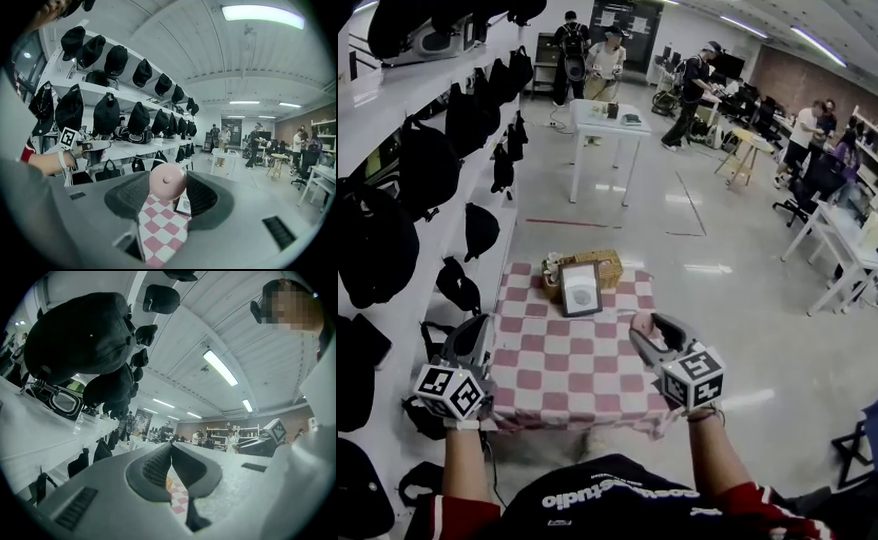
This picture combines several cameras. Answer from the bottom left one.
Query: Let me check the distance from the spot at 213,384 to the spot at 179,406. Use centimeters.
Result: My estimate is 279.0cm.
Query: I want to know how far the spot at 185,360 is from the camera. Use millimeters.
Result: Estimated at 1856mm.
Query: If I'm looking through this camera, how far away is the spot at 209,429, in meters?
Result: 4.467m.
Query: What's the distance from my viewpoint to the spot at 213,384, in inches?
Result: Somewhere near 94.3in.
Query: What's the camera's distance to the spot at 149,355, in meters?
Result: That's 1.933m.
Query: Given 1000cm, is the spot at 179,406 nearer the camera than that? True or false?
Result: true
